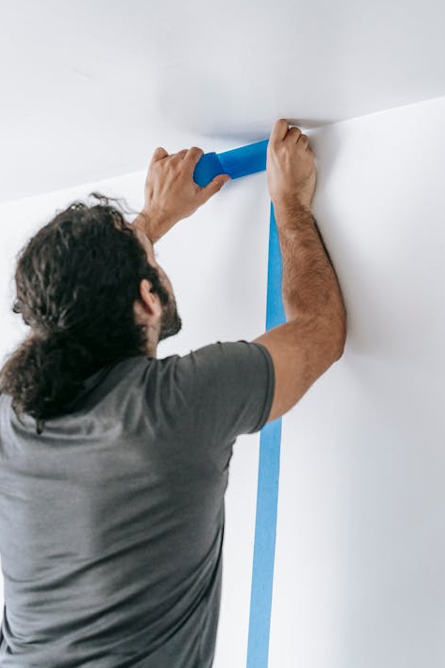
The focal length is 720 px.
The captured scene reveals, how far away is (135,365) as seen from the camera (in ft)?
4.14

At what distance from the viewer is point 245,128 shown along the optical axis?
5.22 feet

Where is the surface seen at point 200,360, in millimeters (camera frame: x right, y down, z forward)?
(-38, 44, 1218)

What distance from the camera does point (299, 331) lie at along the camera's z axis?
132 centimetres

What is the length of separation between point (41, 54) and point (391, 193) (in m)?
0.72

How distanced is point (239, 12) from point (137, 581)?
3.14ft

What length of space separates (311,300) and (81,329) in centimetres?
44

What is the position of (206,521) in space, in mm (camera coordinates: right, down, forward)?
(-28, 324, 1251)

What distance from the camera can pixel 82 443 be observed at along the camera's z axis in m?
1.21

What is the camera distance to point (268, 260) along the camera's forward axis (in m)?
1.60

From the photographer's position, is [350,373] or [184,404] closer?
[184,404]

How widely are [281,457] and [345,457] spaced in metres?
0.16

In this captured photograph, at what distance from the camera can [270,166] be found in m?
1.53

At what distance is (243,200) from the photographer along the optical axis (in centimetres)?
168

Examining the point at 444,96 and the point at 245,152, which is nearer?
the point at 444,96

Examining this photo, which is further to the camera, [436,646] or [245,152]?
[245,152]

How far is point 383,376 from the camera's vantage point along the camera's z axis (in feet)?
4.55

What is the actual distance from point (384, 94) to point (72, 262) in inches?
26.4

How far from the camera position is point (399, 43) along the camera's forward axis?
1.22 m

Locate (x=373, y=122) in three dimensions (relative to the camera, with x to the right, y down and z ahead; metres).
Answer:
(0.30, -0.42, 1.46)

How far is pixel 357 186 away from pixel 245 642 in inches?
39.1
